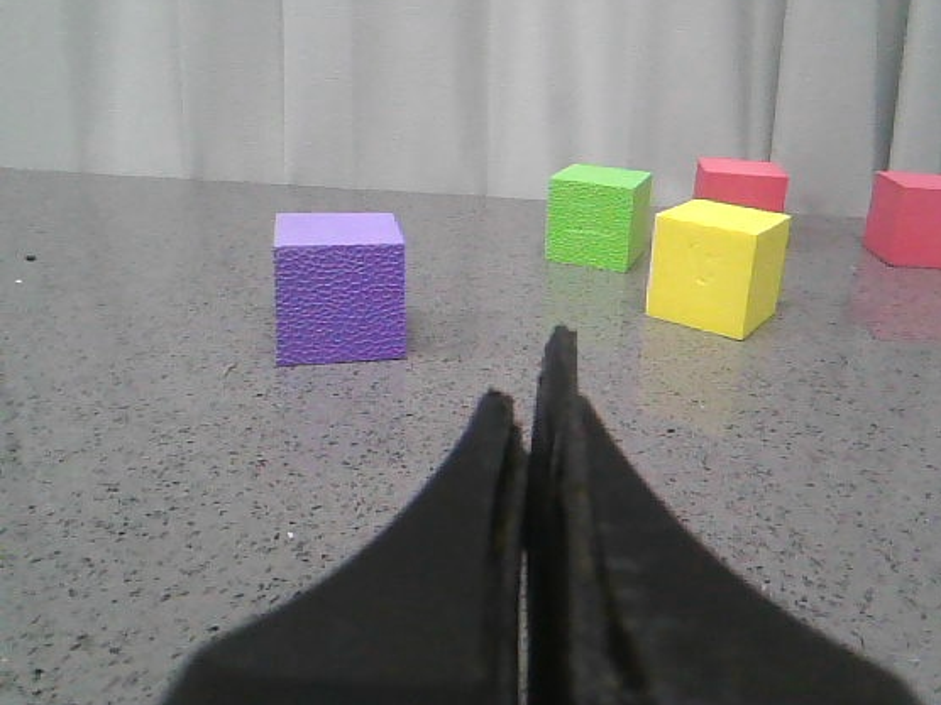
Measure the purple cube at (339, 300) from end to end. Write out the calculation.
True size ≈ 7.6 cm
Opposite edges: (338, 214), (341, 361)
Size in pixels = √((341 - 338)² + (361 - 214)²) = 147 px
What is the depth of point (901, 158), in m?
0.754
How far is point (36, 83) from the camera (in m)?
0.739
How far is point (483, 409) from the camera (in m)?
0.117
